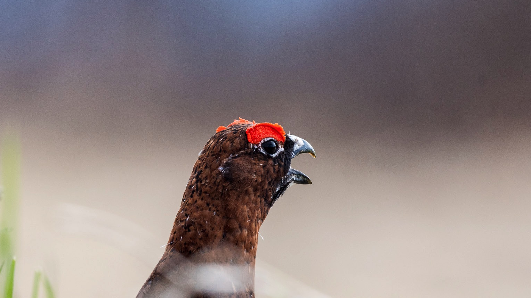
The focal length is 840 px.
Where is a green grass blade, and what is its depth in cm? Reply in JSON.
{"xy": [9, 194], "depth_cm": 41.4}
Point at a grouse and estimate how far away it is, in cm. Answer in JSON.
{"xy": [201, 280], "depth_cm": 48.1}
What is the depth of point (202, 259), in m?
0.495
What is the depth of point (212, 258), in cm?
49.7
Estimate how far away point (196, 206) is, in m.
0.508
